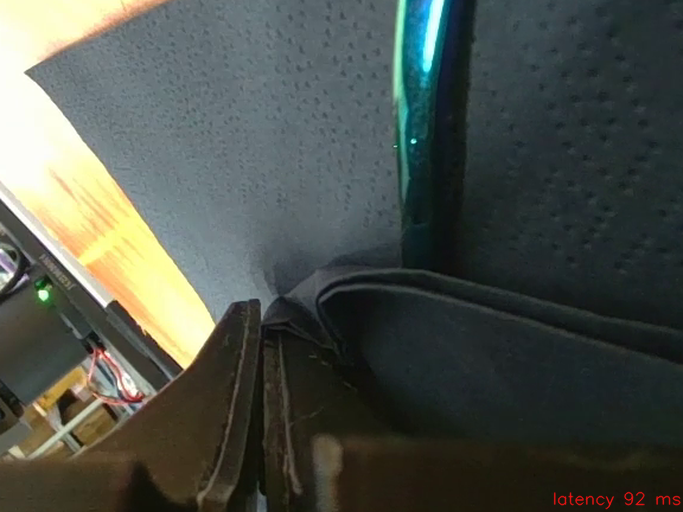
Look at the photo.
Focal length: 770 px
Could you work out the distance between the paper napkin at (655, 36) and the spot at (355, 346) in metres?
0.079m
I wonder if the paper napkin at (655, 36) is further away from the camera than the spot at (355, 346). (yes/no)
no
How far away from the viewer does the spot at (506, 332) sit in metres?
0.084m
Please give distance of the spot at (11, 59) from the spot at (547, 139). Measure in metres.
0.169m
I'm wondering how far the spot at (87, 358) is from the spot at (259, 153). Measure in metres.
0.373m
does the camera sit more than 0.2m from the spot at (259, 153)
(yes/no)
no
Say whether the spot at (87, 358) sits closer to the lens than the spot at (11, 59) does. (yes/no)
no
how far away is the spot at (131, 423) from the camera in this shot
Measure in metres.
0.087m
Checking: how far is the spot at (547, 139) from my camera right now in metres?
0.063m
